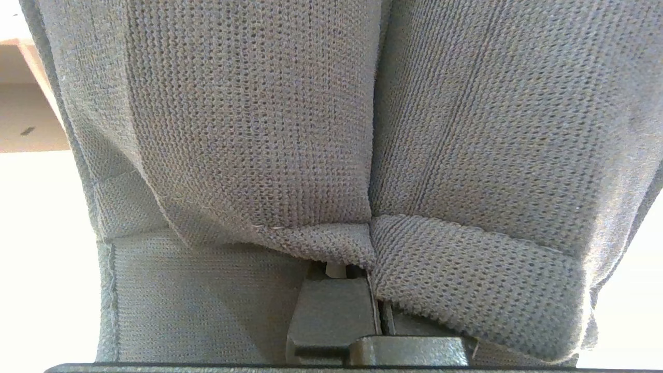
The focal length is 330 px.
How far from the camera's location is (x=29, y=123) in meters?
1.11

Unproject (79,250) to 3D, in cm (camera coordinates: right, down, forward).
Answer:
(-65.7, 16.3, 85.8)

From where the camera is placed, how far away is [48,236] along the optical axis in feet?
2.90

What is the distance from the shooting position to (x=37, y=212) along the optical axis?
0.94 metres

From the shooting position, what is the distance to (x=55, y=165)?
3.321ft

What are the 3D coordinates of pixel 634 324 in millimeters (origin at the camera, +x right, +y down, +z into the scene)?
(736, 331, 802)

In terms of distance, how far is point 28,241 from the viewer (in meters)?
0.87

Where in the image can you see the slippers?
(332, 134)

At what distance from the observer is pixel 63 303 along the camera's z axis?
2.473ft

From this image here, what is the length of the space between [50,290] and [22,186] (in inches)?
17.38

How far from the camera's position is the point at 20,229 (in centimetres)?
89.2

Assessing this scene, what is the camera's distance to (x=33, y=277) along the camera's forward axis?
2.611 ft

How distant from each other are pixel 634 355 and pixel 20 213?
1.61m
